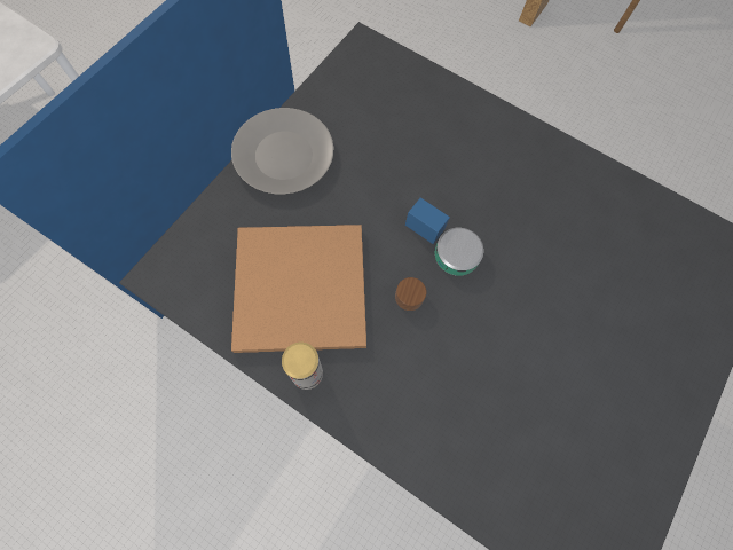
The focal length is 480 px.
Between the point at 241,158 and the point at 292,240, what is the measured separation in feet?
0.678

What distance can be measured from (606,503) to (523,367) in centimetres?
24.0

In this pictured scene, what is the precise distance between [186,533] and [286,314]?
938 millimetres

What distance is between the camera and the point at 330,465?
143.9 cm

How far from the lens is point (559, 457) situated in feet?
2.557

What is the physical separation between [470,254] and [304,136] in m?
0.412

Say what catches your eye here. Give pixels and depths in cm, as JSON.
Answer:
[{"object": "plate", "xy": [282, 150], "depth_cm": 95.9}, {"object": "can", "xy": [458, 251], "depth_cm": 86.2}, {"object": "cylinder", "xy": [410, 293], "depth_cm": 83.3}]

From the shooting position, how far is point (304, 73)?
1945 millimetres

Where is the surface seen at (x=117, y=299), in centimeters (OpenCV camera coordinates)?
(-83.0, 8.2, 159.4)

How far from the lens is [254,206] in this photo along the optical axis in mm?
918

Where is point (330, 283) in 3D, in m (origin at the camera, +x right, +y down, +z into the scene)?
(-0.064, 0.015, 0.847)

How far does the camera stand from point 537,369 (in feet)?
2.717

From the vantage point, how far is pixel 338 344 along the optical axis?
2.658ft

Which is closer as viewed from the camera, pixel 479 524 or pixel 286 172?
pixel 479 524

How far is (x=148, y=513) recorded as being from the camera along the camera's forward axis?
1.378m

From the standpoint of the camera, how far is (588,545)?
73.7cm

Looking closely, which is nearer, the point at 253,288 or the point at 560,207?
the point at 253,288

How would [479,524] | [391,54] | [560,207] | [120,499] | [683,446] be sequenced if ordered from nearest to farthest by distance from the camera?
1. [479,524]
2. [683,446]
3. [560,207]
4. [391,54]
5. [120,499]
